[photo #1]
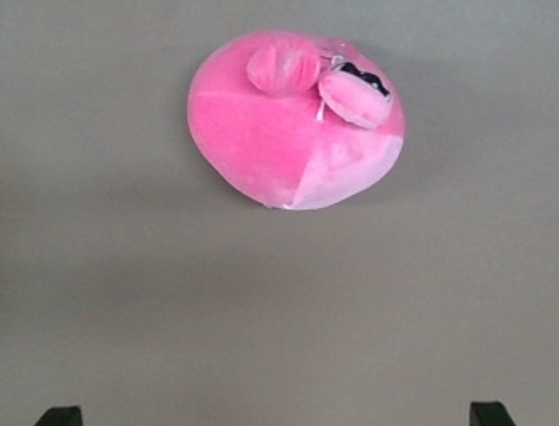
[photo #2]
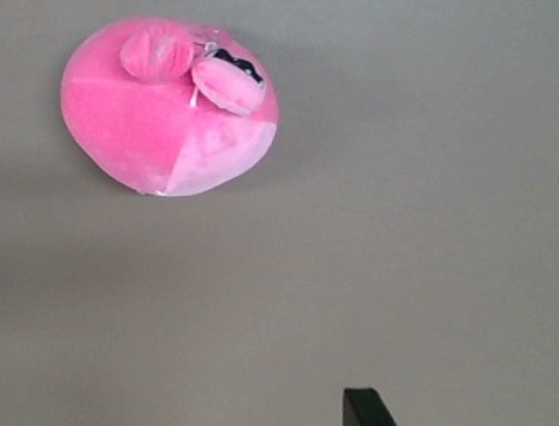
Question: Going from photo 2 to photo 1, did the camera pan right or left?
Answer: left

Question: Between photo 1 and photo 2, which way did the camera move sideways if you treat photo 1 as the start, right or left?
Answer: right

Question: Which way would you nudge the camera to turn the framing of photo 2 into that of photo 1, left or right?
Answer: left

